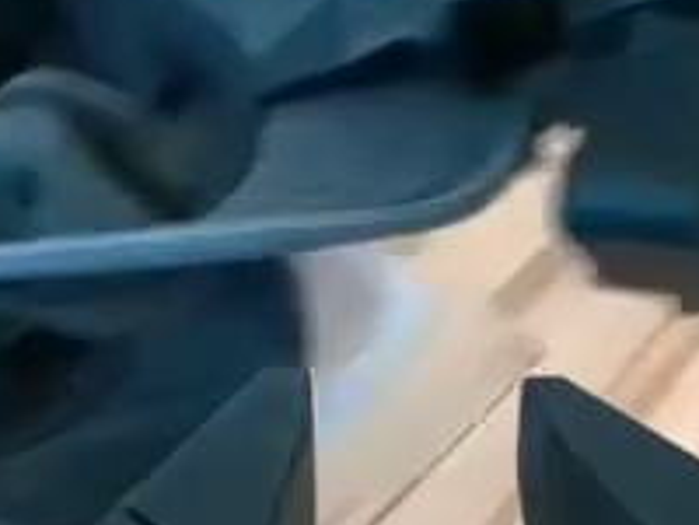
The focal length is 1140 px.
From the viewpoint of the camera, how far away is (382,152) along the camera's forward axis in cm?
25.9

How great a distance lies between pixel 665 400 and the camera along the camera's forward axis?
60.7cm

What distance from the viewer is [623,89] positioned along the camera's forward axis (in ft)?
0.847

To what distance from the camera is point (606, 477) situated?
85mm

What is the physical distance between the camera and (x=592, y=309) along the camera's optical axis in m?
0.631

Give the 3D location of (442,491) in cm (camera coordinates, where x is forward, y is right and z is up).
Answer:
(53.6, 4.3, -10.7)

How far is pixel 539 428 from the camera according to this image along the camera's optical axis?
0.320 feet

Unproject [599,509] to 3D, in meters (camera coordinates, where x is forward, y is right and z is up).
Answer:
(0.085, 0.018, -0.018)

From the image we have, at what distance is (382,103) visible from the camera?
27.2 cm

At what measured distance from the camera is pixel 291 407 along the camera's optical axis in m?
0.097

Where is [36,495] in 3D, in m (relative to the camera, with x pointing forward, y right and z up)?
(0.422, -0.117, -0.086)

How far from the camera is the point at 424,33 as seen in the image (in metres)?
0.259
